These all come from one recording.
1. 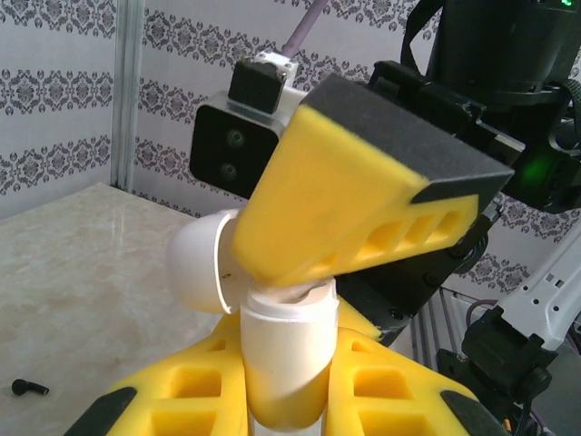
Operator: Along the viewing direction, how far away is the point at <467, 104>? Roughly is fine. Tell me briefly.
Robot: Looks like 5 inches.
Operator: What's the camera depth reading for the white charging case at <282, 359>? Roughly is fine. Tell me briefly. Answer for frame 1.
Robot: 3 inches, roughly.
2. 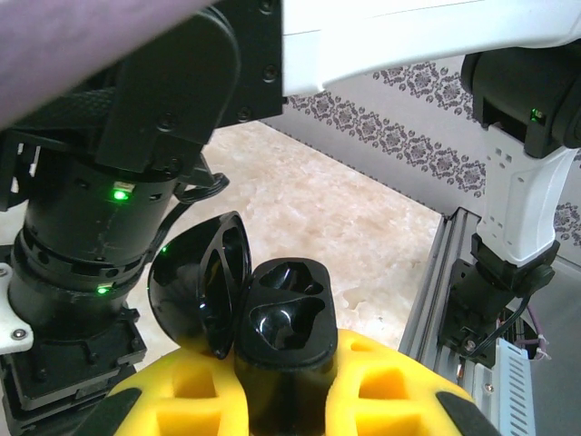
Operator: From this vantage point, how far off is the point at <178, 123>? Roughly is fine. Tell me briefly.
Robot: Maybe 4 inches.
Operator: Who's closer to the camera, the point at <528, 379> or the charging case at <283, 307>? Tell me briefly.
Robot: The charging case at <283, 307> is closer.
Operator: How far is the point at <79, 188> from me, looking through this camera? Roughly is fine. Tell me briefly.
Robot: Depth: 5 inches.
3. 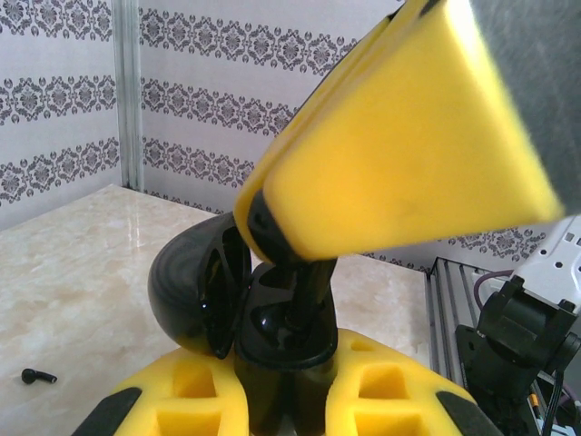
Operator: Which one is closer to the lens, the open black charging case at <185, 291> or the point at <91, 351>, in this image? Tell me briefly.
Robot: The open black charging case at <185, 291> is closer to the camera.
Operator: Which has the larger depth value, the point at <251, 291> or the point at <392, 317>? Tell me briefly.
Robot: The point at <392, 317>, by depth.
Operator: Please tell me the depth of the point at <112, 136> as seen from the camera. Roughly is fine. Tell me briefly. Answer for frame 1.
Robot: Estimated at 32 inches.
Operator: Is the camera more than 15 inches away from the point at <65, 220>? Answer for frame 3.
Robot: yep
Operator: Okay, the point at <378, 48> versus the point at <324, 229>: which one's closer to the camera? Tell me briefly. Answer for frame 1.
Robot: The point at <324, 229> is nearer.
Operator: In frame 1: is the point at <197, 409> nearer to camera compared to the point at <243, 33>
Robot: yep
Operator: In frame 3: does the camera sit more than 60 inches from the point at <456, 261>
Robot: nope
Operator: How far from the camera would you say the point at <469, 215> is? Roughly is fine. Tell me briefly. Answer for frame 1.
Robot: Maybe 4 inches.
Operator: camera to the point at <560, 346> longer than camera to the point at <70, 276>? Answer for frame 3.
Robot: nope
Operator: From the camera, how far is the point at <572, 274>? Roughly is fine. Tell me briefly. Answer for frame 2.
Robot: Around 27 inches.
